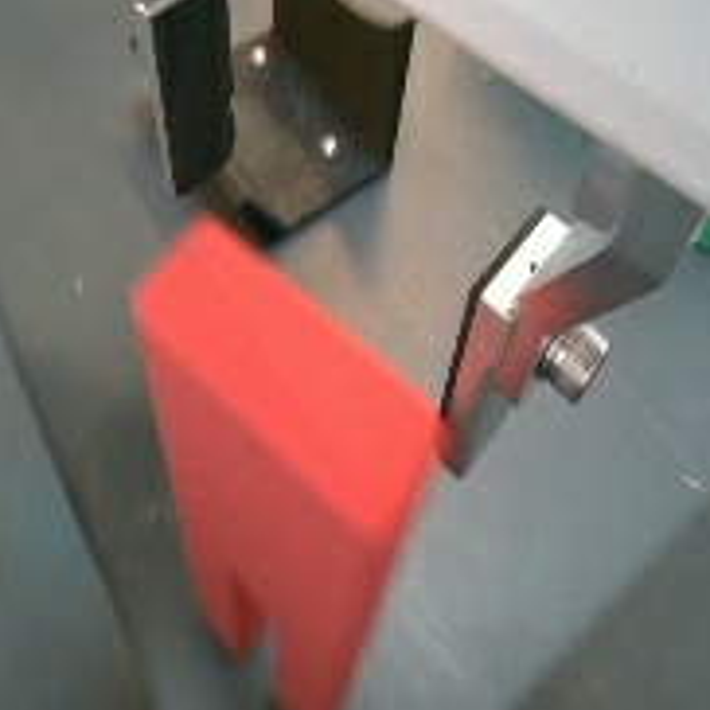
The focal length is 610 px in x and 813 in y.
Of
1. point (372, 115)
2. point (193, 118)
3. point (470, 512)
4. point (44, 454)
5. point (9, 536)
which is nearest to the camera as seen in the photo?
point (193, 118)

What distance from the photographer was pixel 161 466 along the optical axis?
0.268m

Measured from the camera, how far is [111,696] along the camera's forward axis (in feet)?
0.665

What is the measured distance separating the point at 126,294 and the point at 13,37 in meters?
0.193

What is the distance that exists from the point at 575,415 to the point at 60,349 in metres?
0.254

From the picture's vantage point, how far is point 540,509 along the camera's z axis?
0.282 meters

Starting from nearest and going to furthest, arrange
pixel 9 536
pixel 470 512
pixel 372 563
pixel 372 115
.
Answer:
pixel 372 563 → pixel 9 536 → pixel 470 512 → pixel 372 115

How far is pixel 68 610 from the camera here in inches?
8.30

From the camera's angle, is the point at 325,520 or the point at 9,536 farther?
the point at 9,536

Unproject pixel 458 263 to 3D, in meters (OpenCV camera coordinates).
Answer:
(0.056, -0.037, 0.344)

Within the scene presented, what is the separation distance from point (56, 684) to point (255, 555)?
9.6 cm

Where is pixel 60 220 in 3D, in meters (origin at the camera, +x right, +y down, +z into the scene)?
(-0.164, -0.057, 0.325)

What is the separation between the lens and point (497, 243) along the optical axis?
1.161ft

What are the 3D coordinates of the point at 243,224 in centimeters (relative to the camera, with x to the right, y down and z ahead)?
(-6.1, -5.3, 32.9)

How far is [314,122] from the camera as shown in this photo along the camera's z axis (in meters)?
0.372

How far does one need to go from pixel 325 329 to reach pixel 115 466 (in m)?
0.180

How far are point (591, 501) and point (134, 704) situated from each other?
0.208 m

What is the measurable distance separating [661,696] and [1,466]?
0.251 meters

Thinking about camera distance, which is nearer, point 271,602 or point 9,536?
point 271,602

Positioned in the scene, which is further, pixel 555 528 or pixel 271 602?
pixel 555 528

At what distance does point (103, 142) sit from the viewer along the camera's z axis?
1.168ft

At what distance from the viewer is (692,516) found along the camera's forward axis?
0.290 m

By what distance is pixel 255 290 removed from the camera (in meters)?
0.125
